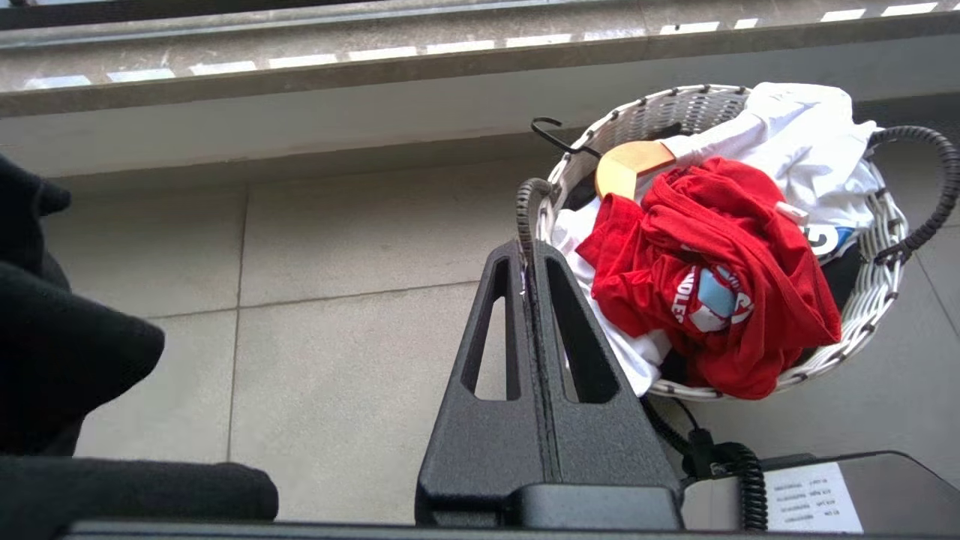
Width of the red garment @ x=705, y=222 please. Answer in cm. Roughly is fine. 17
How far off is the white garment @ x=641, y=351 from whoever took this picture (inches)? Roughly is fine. 18
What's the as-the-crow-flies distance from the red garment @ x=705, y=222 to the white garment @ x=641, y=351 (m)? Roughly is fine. 0.13
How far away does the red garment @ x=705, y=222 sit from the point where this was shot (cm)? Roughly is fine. 41
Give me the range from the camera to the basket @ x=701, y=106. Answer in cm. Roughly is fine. 58
